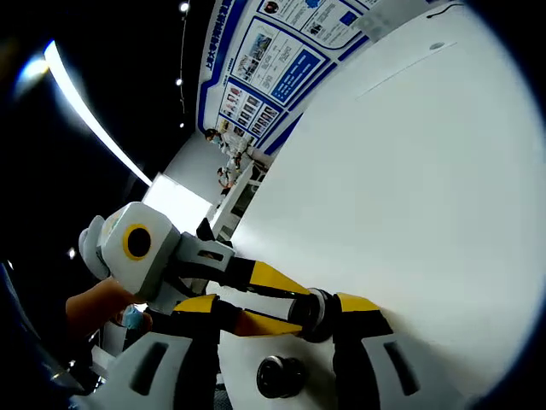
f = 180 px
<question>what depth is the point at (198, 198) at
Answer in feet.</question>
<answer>12.5 ft</answer>
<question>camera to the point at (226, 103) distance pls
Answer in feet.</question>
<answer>9.2 ft</answer>
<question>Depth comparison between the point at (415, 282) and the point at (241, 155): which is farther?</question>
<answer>the point at (241, 155)</answer>
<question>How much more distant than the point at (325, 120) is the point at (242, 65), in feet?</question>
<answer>4.8 ft</answer>
